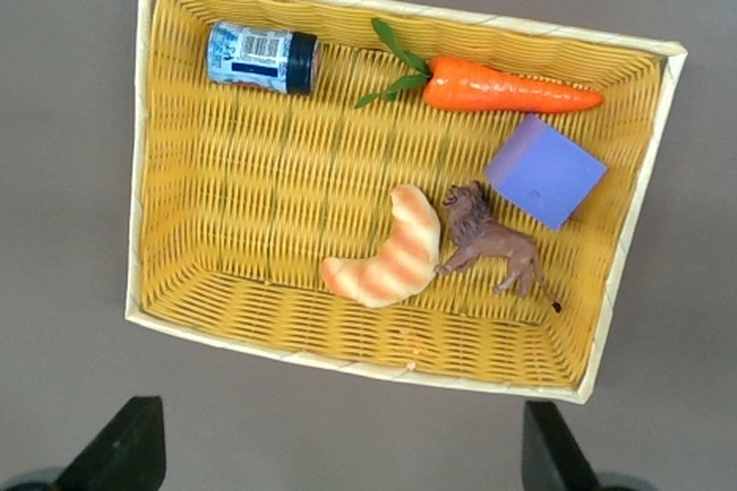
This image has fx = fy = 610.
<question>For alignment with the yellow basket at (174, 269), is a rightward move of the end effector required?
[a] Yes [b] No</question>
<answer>b</answer>
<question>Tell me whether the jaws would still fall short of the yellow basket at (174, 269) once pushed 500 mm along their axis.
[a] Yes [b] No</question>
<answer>b</answer>
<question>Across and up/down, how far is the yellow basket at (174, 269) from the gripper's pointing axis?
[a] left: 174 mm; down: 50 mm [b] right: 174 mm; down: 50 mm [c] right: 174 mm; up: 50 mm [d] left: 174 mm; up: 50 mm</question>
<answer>a</answer>
